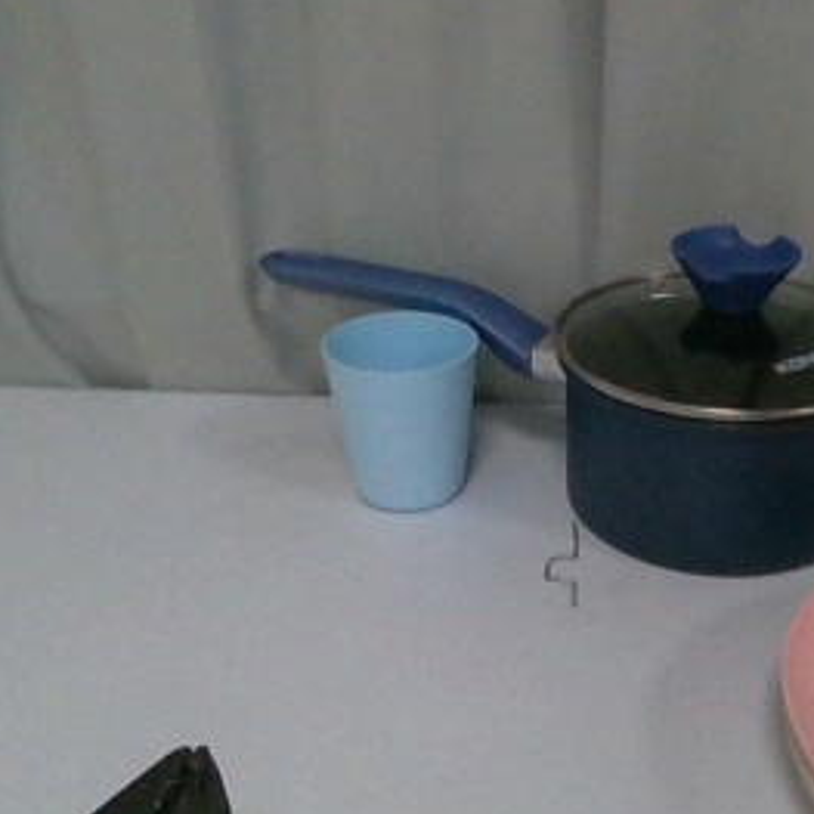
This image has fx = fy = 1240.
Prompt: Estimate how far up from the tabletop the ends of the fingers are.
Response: about 25.7 centimetres

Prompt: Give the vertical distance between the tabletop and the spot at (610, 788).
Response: about 0.0 centimetres

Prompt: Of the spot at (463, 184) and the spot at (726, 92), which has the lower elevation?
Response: the spot at (463, 184)

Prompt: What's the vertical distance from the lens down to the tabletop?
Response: about 32.7 centimetres

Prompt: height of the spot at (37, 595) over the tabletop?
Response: about 0.0 centimetres

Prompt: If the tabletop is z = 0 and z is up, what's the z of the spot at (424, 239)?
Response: about 11.1 centimetres

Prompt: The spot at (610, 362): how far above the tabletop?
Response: about 9.0 centimetres

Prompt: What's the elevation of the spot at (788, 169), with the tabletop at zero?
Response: about 15.0 centimetres

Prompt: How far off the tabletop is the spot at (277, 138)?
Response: about 16.2 centimetres

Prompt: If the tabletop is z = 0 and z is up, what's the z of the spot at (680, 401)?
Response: about 9.0 centimetres

